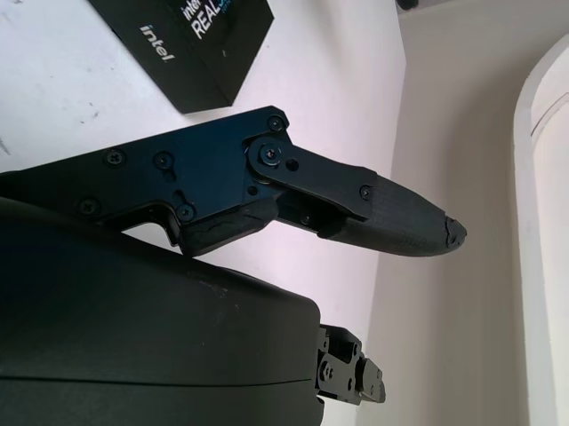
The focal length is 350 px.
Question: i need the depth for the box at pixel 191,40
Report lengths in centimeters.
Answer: Its depth is about 16.7 centimeters.

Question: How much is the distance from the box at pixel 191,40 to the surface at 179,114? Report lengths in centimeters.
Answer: Estimated: 5.1 centimeters.

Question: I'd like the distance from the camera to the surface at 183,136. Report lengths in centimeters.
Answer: The depth is 8.0 centimeters.

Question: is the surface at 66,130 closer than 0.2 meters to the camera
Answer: yes

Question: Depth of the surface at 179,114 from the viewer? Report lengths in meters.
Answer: I'd estimate 0.207 meters.

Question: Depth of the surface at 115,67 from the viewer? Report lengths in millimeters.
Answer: Close to 172 millimeters.

